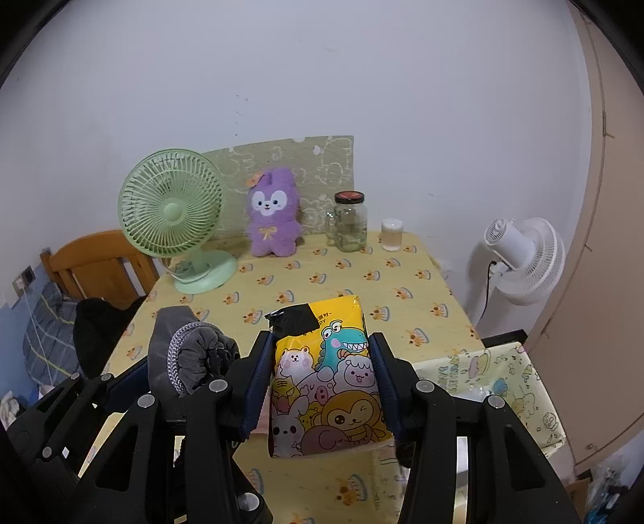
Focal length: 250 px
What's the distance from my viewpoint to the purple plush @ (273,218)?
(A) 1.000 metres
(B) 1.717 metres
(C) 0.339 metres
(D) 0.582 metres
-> (D) 0.582 metres
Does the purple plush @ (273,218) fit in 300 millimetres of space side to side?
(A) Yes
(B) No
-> (A) Yes
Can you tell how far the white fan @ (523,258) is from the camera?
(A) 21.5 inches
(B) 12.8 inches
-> (A) 21.5 inches
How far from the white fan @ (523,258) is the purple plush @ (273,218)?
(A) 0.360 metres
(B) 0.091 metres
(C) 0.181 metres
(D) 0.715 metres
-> (D) 0.715 metres
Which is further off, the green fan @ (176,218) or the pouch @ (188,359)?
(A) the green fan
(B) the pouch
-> (A) the green fan
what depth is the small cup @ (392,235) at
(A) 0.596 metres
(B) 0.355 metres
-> (A) 0.596 metres
